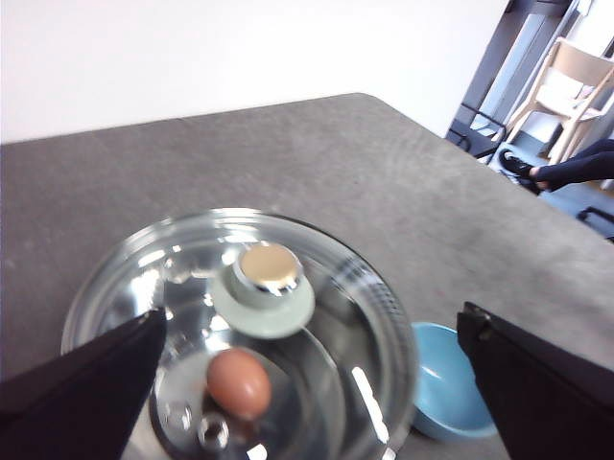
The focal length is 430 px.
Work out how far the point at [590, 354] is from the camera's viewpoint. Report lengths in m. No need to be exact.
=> Around 0.58 metres
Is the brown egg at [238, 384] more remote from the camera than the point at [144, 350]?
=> Yes
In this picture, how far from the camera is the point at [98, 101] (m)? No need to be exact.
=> Around 0.68 metres
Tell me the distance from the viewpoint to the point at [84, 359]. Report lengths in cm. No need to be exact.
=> Around 10 centimetres
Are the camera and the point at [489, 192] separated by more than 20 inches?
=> Yes
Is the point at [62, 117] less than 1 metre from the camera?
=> Yes
